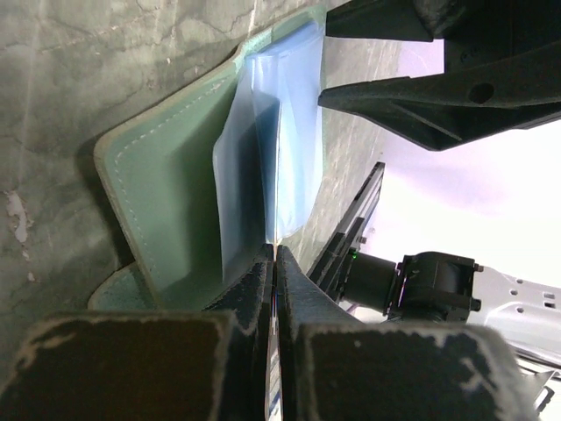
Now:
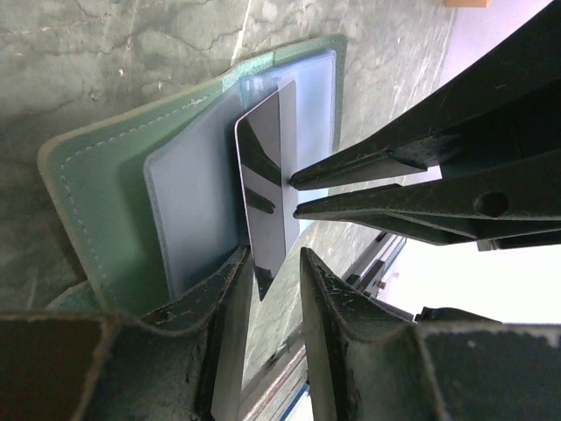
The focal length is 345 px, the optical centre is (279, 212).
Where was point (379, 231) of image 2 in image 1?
[358, 189]
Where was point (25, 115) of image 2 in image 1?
[104, 109]
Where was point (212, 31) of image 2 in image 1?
[232, 13]
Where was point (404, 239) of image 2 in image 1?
[377, 196]
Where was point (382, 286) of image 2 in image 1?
[363, 241]
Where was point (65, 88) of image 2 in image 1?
[130, 80]
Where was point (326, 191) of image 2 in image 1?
[320, 156]
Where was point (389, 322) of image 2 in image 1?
on the gripper
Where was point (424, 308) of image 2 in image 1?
[405, 256]
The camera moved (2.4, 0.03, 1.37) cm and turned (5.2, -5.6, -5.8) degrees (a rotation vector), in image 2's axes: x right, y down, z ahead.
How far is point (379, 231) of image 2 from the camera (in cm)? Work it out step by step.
Same point in image 1: (358, 189)
Lens distortion: small
Without the rotation = (358, 189) rotated by (-5.2, 5.6, 5.8) degrees = (395, 230)
Shift in x = 395 − 379 = 16 px
Pixels from centre = 395 − 279 = 116 px
Depth = (focal length × move right − pixels from centre × move ahead) / shift = (345 × 2.4 − 116 × 1.37) / 16 = (828 − 158.92) / 16 = 669.08 / 16 = 41.8 cm
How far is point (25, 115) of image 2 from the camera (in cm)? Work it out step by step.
Same point in image 1: (104, 109)
Lens distortion: small
Without the rotation = (104, 109) rotated by (-5.2, 5.6, 5.8) degrees = (157, 131)
Shift in x = 157 − 25 = 132 px
Pixels from centre = 157 − 279 = -122 px
Depth = (focal length × move right − pixels from centre × move ahead) / shift = (345 × 2.4 − (-122) × 1.37) / 132 = (828 − (-167.14)) / 132 = 995.14 / 132 = 7.5 cm
